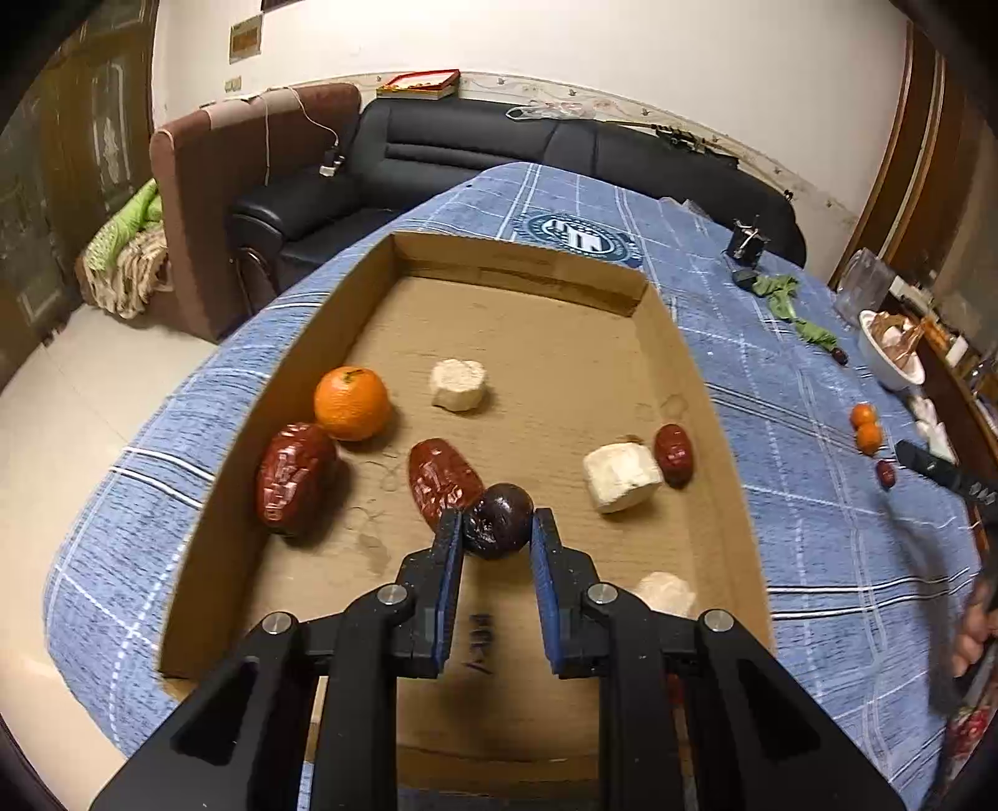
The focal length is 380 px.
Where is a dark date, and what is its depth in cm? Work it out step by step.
Location: (499, 519)
Edge pixels: (492, 559), (502, 483)
Size in the image = sqrt((502 - 492)^2 + (559 - 483)^2) = 77 px
Real size ≈ 2.5 cm
Distance from the camera = focal length * real size / size in the image = 380 * 2.5 / 77 = 12.3 cm
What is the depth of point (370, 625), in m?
0.067
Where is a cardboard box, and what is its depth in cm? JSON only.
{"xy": [350, 311], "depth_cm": 21.1}
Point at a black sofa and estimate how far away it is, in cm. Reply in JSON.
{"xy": [436, 163], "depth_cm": 119.0}
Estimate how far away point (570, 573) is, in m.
0.089
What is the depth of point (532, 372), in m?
0.222
